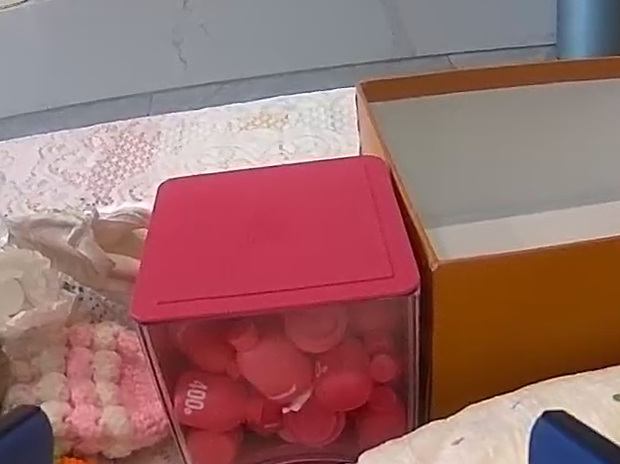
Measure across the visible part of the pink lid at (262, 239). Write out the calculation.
Physical span ≈ 11.6 cm
Endpoints: (144, 253), (403, 223)
Apparent span = √((403 − 144)² + (253 − 223)²) = 261 px
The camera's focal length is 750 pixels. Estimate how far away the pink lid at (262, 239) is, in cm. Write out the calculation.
Distance from the camera = focal length × physical span / apparent span = 750 × 11.6 / 261 = 33.3 cm
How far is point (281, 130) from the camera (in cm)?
68.4
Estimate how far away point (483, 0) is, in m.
1.796
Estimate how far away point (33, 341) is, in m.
0.346
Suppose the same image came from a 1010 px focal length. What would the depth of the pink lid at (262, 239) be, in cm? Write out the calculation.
Distance from the camera = focal length × physical span / apparent span = 1010 × 11.6 / 261 = 44.9 cm
